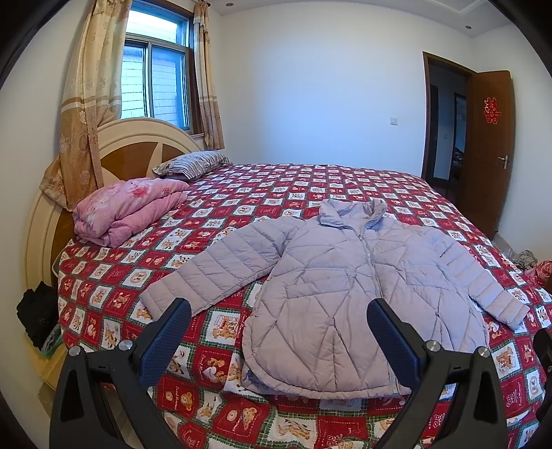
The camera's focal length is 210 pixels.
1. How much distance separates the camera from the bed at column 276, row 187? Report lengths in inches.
44.1 inches
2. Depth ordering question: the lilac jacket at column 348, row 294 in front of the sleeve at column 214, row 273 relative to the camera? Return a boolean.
true
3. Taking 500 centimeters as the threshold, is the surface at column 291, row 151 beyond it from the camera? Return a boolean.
false
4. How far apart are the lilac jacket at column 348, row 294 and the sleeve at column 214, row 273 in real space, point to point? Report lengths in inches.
12.1 inches
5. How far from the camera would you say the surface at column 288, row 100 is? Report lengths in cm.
204.9 centimeters
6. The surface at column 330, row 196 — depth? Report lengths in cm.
96.5 centimeters
